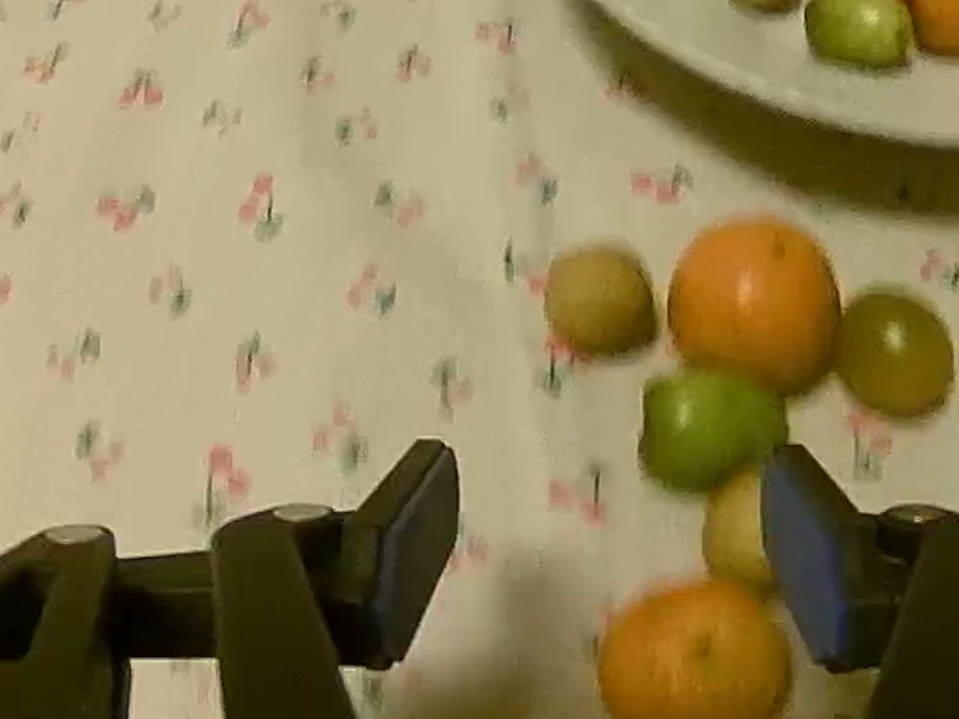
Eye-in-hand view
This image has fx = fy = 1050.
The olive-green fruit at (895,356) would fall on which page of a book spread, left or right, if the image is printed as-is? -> right
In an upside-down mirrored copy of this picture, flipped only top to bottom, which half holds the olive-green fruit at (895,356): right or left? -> right
